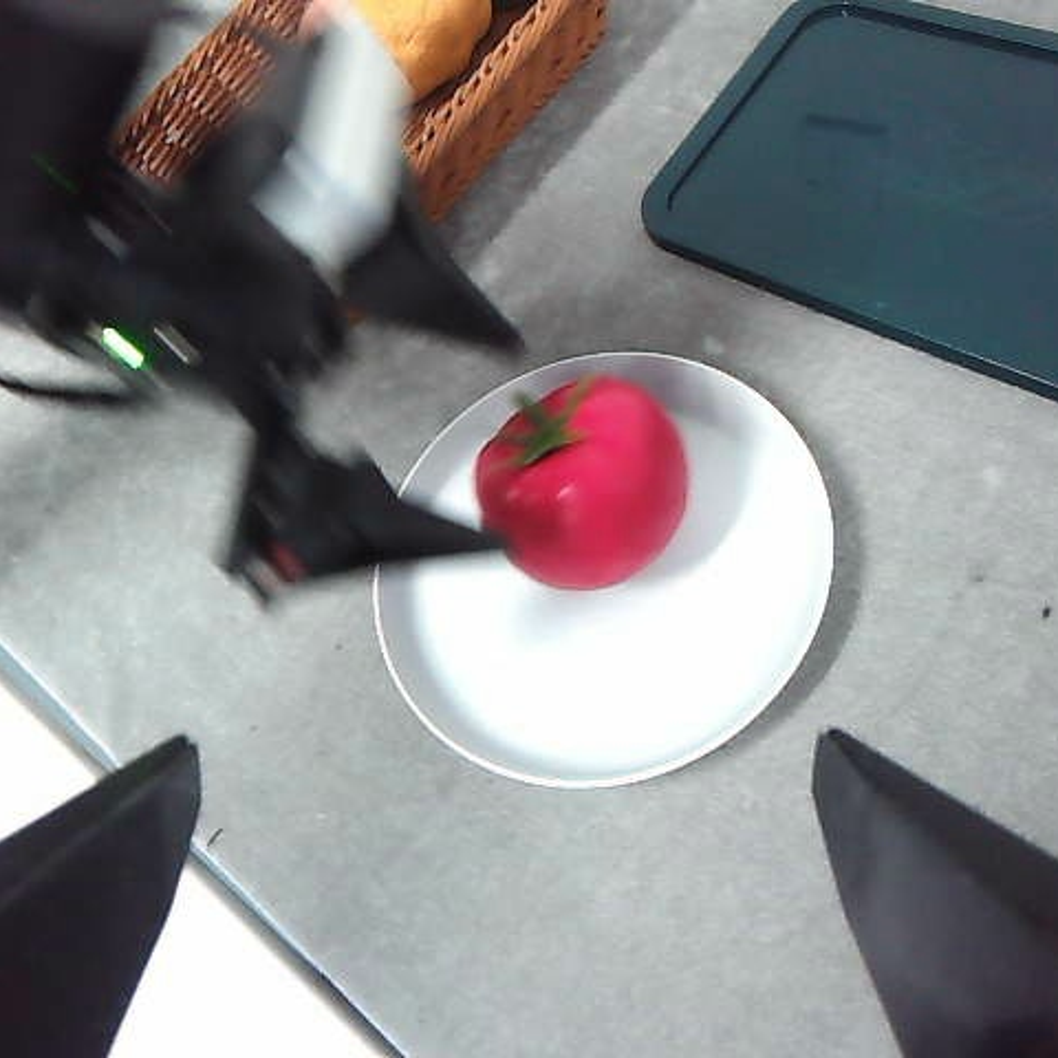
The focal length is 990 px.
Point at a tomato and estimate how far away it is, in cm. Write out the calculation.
Location: (585, 483)
Edge pixels: (550, 393), (619, 582)
Size in the image = sqrt((619 - 550)**2 + (582 - 393)**2) = 201 px
Physical size ~ 7.2 cm
Distance = focal length * physical size / size in the image = 990 * 7.2 / 201 = 35.5 cm
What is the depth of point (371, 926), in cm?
37.5
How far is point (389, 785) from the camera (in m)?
0.396
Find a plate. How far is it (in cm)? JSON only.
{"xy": [666, 662], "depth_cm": 37.6}
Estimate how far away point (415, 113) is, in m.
0.537
